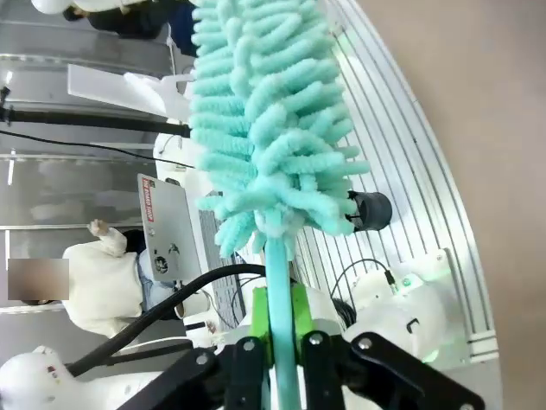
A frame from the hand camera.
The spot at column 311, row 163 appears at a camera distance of 11.4 centimetres.
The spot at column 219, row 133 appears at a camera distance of 12.5 centimetres.
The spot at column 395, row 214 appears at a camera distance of 50.1 centimetres.
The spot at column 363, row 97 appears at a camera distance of 56.8 centimetres.
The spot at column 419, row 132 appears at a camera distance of 46.1 centimetres.
